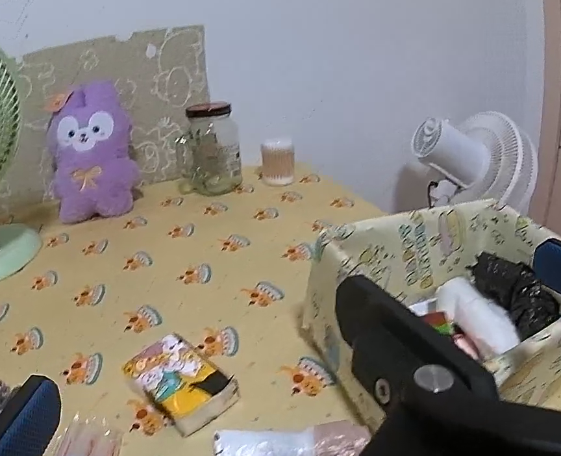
estimated depth of the spot at (x=104, y=182) ... 55.1 centimetres
range delta the spot at (x=156, y=272) minus the spot at (x=420, y=329) ... 35.1 centimetres
the spot at (x=400, y=80) depth value ... 84.1 centimetres
the spot at (x=123, y=129) depth estimate ... 57.4 centimetres
the spot at (x=288, y=327) z distance from camera ... 34.0 centimetres
